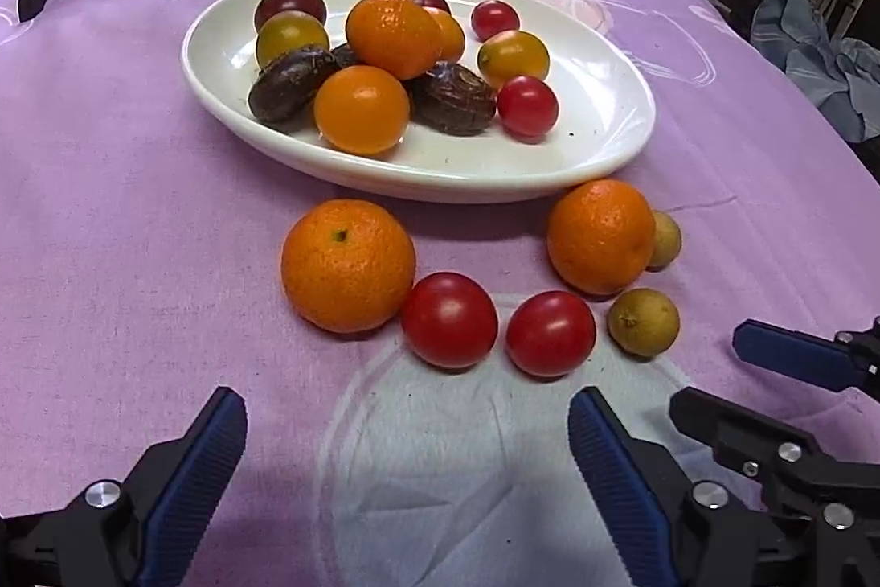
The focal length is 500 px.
The real width of the loose tomato is roughly 3.1cm.
The depth of the tabletop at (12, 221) is 17.0cm.
